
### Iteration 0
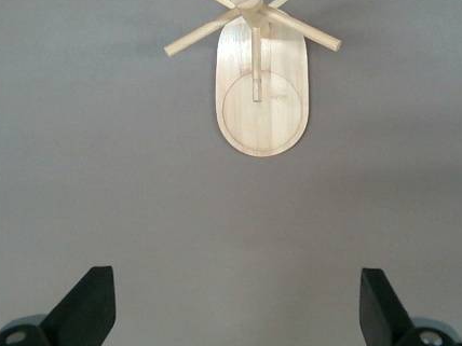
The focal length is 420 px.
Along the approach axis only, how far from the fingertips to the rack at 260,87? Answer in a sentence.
Projected onto the approach axis, the distance from the fingertips to the rack at 260,87 comes to 298 mm.

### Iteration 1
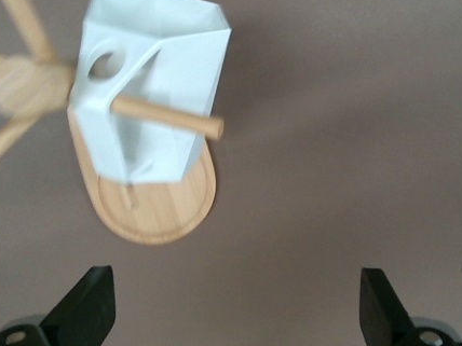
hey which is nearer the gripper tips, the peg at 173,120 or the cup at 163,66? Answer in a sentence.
Looking at the peg at 173,120 and the cup at 163,66, the one closer to the robot's fingers is the peg.
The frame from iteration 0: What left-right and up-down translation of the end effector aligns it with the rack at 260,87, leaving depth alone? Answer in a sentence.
To line the gripper up with the rack at 260,87, it should move 7 mm right and 88 mm up.
